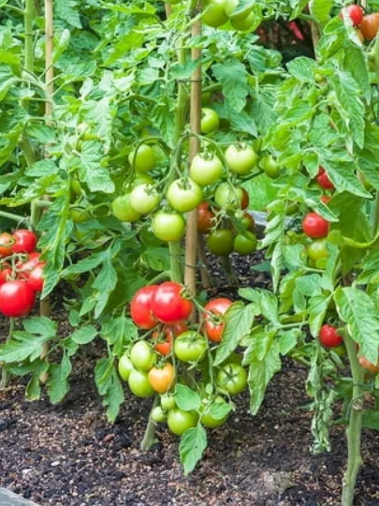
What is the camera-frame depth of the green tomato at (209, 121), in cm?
224.4
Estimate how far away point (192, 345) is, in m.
2.262
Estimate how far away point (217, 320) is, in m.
2.270
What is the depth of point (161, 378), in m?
2.277
